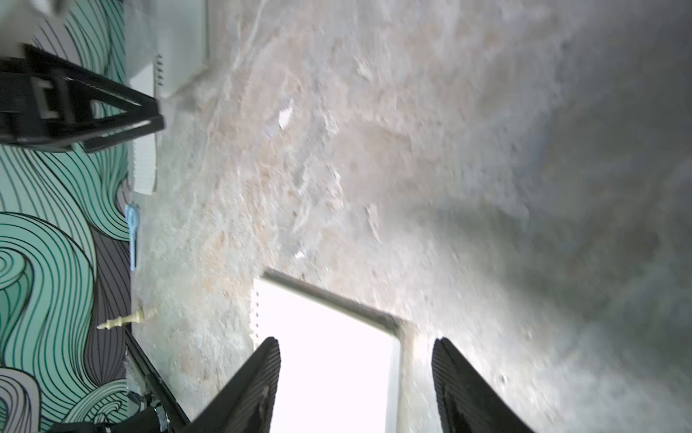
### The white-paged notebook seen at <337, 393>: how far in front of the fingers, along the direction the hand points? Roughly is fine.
Close to 5 cm.

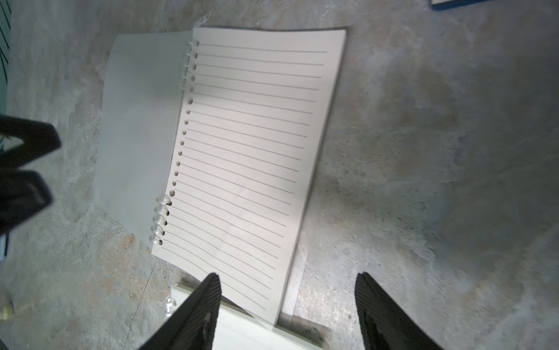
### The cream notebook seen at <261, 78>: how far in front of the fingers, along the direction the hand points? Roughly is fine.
Close to 12 cm.

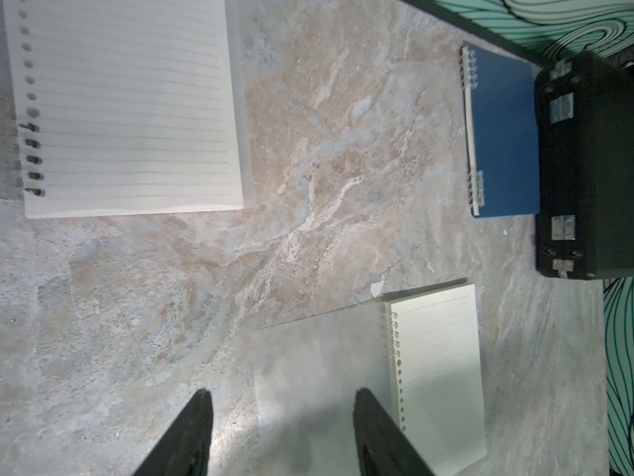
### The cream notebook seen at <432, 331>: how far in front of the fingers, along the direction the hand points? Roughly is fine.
Close to 18 cm.

